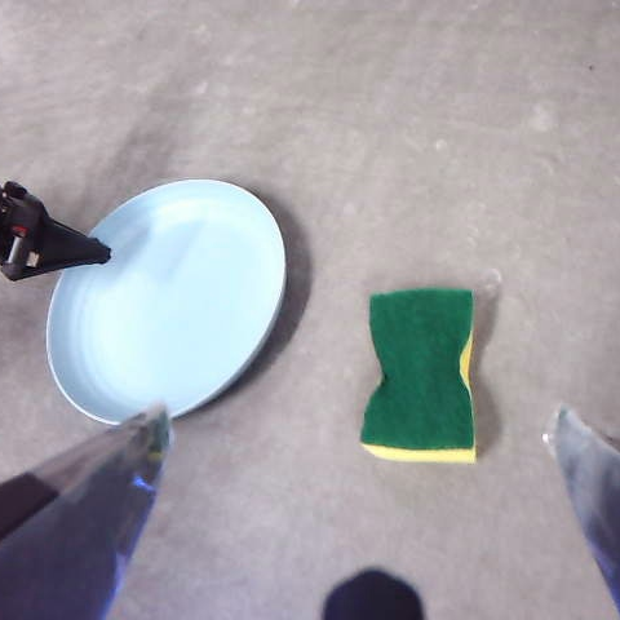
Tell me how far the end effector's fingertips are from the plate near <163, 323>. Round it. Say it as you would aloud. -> thirty-five centimetres
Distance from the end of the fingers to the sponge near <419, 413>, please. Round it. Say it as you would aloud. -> twenty-one centimetres
